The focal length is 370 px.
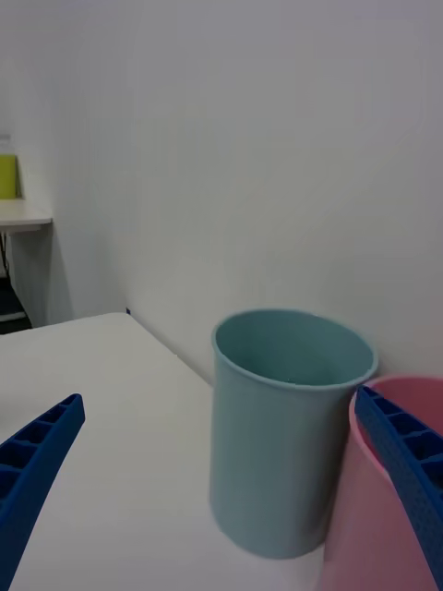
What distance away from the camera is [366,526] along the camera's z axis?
24.1 cm

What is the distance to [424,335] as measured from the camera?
0.347 meters

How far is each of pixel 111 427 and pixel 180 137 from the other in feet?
1.613

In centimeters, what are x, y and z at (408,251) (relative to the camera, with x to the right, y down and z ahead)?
(18.3, -4.5, 34.6)

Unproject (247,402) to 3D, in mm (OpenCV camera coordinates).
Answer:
(27, 92, 322)

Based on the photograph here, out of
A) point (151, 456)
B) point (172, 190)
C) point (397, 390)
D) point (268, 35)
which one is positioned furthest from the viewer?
point (172, 190)

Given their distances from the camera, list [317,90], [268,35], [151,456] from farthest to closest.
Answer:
1. [151,456]
2. [268,35]
3. [317,90]

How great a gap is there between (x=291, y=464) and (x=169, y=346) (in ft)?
1.649

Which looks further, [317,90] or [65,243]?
[65,243]

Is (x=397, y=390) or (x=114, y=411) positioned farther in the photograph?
(x=114, y=411)

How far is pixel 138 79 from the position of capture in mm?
711

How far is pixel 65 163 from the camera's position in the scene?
121.3 centimetres

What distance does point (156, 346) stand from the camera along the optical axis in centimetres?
79.0

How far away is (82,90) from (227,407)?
984 millimetres

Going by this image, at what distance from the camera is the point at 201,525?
16.16 inches

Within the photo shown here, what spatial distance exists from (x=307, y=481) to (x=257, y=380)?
0.394ft

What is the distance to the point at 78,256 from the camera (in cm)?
127.5

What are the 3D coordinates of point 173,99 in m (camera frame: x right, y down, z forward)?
(-0.076, -0.344, 0.623)

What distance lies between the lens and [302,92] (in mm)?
410

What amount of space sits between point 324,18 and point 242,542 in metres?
0.560

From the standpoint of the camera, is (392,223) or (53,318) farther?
(53,318)

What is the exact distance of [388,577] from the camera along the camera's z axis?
0.231 metres

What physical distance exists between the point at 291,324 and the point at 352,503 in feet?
0.727
